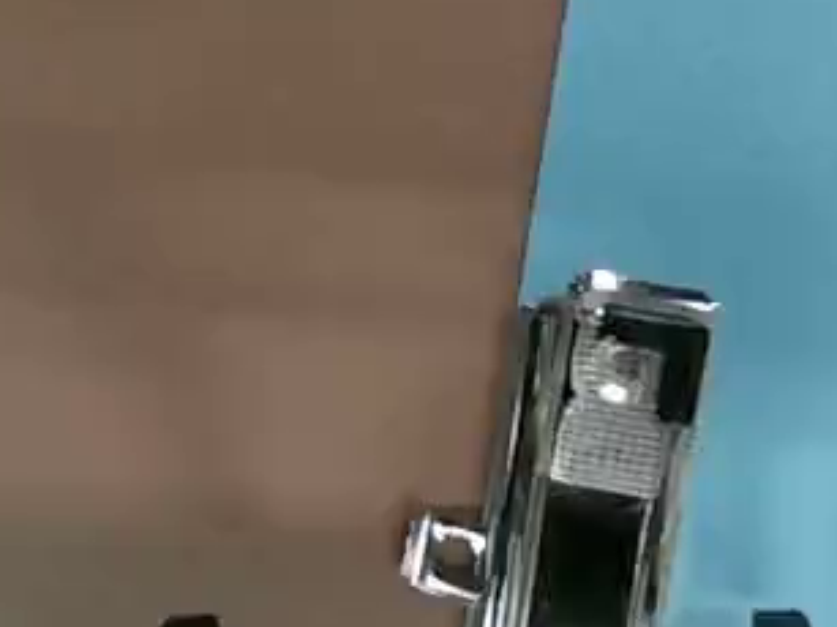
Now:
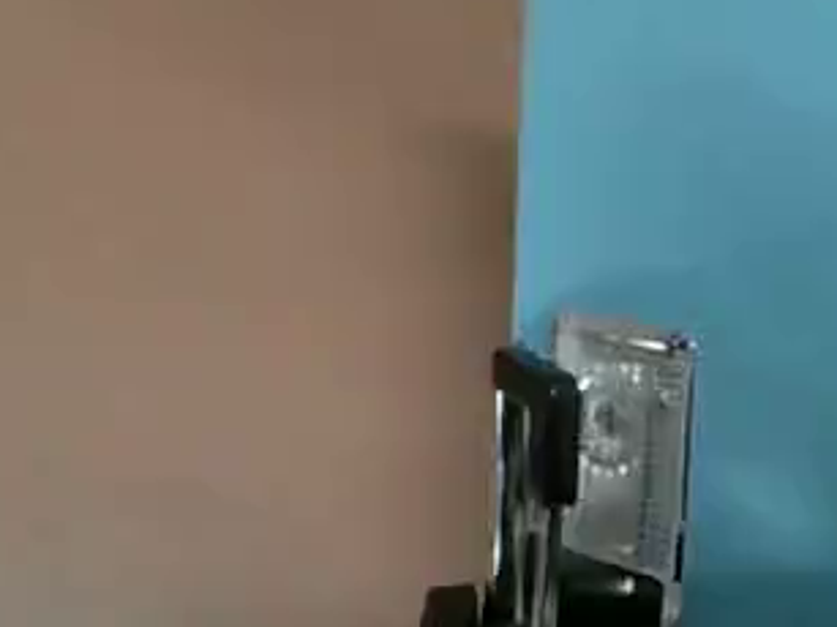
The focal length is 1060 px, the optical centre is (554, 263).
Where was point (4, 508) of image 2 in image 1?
out of view
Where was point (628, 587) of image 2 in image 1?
moved
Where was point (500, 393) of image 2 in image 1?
moved
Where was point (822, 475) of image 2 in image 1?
out of view
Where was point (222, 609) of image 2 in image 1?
out of view
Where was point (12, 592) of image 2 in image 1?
out of view
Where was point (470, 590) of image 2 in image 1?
on the gripper
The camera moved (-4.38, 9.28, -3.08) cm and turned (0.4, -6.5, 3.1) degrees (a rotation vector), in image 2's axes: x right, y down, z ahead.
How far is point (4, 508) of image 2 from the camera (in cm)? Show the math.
In image 1: out of view, so can't triangulate
Depth ≈ 23.4 cm
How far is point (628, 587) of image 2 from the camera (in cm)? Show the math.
In image 1: it moved, so can't triangulate
Depth ≈ 14.4 cm
